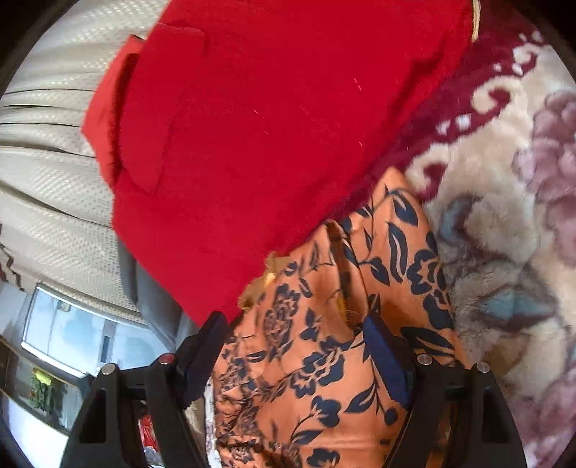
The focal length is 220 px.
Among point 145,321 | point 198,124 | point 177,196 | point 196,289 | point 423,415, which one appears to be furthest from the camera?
point 145,321

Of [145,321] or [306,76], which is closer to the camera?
[306,76]

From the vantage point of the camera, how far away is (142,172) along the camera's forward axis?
34.8 cm

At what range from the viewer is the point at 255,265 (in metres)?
0.328

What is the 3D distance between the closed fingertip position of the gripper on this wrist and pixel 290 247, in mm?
158

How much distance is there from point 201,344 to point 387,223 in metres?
0.148

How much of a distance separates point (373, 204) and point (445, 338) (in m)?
0.119

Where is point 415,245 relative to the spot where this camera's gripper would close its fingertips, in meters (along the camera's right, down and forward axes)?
(0.082, -0.042, 0.003)

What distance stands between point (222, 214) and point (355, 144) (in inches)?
8.24

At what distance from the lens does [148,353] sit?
1050 mm

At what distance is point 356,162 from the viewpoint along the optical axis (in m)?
0.191

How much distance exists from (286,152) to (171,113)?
21.1 centimetres

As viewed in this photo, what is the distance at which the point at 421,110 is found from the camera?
5.20 inches

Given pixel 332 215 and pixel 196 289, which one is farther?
pixel 196 289

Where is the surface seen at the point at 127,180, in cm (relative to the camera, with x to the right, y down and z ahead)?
(-38.0, -16.8, 38.7)

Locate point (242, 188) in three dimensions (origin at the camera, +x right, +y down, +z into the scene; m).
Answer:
(-0.064, -0.083, 0.271)

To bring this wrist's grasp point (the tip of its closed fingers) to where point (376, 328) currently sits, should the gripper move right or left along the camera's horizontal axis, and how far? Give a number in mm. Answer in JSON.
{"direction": "right", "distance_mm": 38}

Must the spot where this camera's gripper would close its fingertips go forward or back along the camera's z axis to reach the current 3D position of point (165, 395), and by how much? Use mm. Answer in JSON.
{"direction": "back", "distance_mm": 77}

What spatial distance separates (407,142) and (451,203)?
6.4 cm

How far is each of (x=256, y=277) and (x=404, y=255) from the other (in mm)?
241

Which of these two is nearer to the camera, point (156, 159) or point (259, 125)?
point (259, 125)

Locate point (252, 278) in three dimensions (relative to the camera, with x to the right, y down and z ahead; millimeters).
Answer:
(-64, 40, 350)

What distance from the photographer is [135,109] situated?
265 mm

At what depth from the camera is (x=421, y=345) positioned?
0.100m

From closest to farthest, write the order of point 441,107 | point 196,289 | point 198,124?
point 441,107, point 198,124, point 196,289

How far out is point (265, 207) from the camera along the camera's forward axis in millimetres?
269

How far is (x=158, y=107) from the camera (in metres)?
0.252
